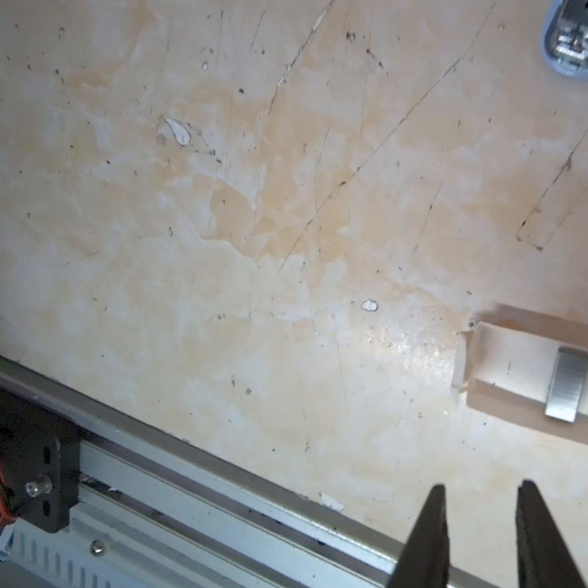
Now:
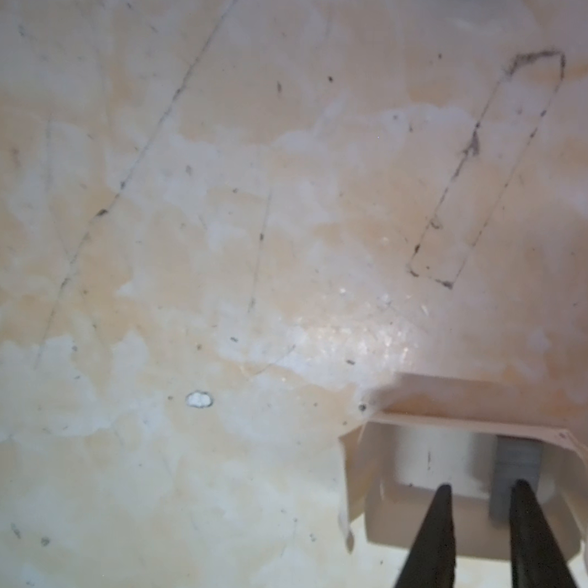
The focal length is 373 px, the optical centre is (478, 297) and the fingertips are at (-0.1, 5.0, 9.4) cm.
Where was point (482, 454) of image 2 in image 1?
[547, 366]
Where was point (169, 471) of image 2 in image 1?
[338, 352]
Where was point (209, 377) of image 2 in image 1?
[379, 292]
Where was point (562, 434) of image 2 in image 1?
out of view
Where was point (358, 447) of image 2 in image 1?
[473, 340]
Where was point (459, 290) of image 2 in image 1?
[546, 253]
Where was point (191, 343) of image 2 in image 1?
[373, 268]
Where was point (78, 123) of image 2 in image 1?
[343, 132]
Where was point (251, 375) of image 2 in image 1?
[405, 293]
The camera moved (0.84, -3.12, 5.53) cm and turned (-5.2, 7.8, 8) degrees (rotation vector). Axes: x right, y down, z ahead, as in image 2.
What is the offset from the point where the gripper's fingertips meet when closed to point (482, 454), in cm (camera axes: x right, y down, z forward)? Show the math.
Match in image 1: (547, 366)
Lens distortion: small
Corrected for the turn = (547, 366) rotated by (5.2, -7.8, -8) degrees = (501, 324)
Shift in y = 324 - 454 = -130 px
Pixels from centre = 324 - 297 = 27 px
Depth = (focal length * move down - pixels from centre * move ahead) / shift = (373 * (-3.12) - 27 * 5.53) / (-130) = (-1163.76 - 149.31) / (-130) = -1313.07 / (-130) = 10.1 cm
Right of the camera ≈ 0.1 cm
Down from the camera ≈ 4.0 cm
From the fingertips = (right, down, depth) - fingertips = (0.1, 4.0, 10.1) - (-0.1, 5.0, 9.4) = (0.2, -1.0, 0.7) cm
Between the fingers? maybe
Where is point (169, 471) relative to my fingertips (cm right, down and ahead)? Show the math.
Match in image 1: (338, 352)
Lens distortion: small
Corrected for the turn = (338, 352) rotated by (5.2, -7.8, -8) degrees = (286, 344)
Shift in y = 344 - 471 = -127 px
Pixels from centre = 344 - 297 = 47 px
Depth = (focal length * move down - pixels from centre * move ahead) / shift = (373 * (-3.12) - 47 * 5.53) / (-127) = (-1163.76 - 259.91) / (-127) = -1423.67 / (-127) = 11.2 cm
Right of the camera ≈ -9.4 cm
Down from the camera ≈ 4.9 cm
From the fingertips = (right, down, depth) - fingertips = (-9.4, 4.9, 11.2) - (-0.1, 5.0, 9.4) = (-9.3, -0.1, 1.8) cm
Between the fingers? no
